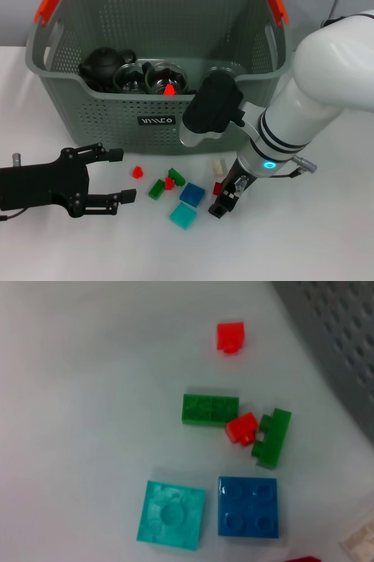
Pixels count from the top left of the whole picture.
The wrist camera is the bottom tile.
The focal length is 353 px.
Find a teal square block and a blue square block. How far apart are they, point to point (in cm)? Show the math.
Teal square block: pixel (171, 514), depth ≈ 18.5 cm
Blue square block: pixel (247, 514), depth ≈ 18.5 cm
Difference in the image plane ≈ 4.0 cm
Depth difference = 18.5 − 18.5 = 0.0 cm
Total distance = √(difference in the image plane² + depth difference²) = √(4.0² + 0.0²) = 4.0 cm
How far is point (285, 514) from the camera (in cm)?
19.4
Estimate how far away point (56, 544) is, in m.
0.193
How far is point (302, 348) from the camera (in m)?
0.218
